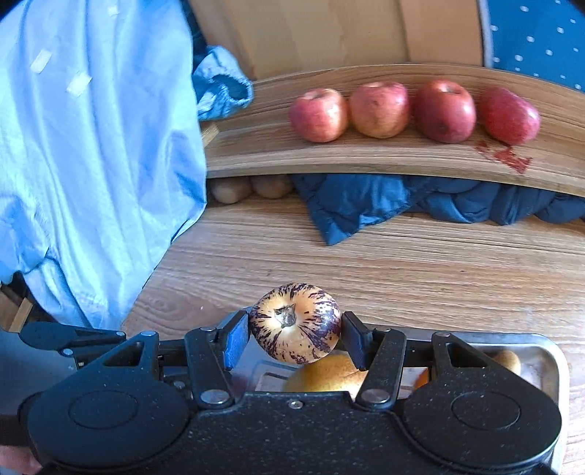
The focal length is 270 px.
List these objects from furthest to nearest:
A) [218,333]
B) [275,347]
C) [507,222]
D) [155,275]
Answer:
[155,275] > [507,222] > [275,347] > [218,333]

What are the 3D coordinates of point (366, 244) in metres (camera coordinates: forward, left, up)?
(0.263, -0.069, 0.007)

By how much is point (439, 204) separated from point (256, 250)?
199mm

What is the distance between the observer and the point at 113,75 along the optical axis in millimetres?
209

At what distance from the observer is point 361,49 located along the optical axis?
249mm

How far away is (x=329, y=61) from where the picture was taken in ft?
0.909

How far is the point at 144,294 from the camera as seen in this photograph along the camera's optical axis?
0.992 feet

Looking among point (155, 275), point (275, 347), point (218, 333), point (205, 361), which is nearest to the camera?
point (205, 361)

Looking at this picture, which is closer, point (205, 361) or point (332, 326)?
point (205, 361)

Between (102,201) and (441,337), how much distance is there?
0.318 m

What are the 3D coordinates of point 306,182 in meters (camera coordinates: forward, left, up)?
(0.297, -0.012, 0.076)

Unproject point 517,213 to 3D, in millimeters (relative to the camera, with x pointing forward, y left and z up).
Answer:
(210, -228, 40)

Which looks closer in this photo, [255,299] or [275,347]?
[275,347]

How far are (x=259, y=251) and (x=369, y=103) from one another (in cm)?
19.2

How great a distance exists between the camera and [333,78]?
0.891ft

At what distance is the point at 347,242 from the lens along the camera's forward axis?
10.72 inches

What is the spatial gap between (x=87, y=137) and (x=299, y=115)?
0.751ft

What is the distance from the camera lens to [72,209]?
0.222 metres

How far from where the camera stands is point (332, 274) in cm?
25.2

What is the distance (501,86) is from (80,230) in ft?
1.617

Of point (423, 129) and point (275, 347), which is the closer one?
point (275, 347)

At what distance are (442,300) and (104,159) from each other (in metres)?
0.365

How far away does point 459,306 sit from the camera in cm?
19.4
